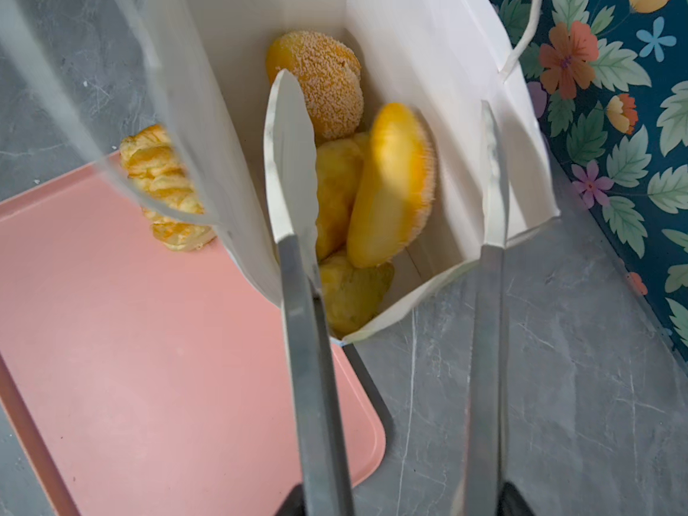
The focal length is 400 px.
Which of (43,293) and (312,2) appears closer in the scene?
(312,2)

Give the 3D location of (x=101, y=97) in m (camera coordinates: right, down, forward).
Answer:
(-0.241, -0.153, 0.454)

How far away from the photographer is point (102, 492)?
380 mm

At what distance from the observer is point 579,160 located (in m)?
0.46

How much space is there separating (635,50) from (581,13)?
0.07 meters

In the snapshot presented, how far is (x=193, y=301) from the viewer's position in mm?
414

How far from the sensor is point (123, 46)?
466 mm

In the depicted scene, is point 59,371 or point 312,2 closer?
point 312,2

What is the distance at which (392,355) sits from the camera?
414 mm

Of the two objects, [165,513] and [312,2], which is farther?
[165,513]

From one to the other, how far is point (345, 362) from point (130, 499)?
0.22 m

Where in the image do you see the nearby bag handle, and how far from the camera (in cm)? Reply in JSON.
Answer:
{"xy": [9, 50], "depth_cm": 45.9}

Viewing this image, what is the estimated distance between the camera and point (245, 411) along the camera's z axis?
0.40m

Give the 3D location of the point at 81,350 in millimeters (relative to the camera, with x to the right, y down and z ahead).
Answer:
(-236, 81, 402)

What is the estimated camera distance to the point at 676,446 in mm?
405

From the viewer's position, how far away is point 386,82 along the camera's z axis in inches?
12.01

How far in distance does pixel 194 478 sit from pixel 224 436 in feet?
0.14

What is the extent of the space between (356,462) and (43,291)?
329 millimetres
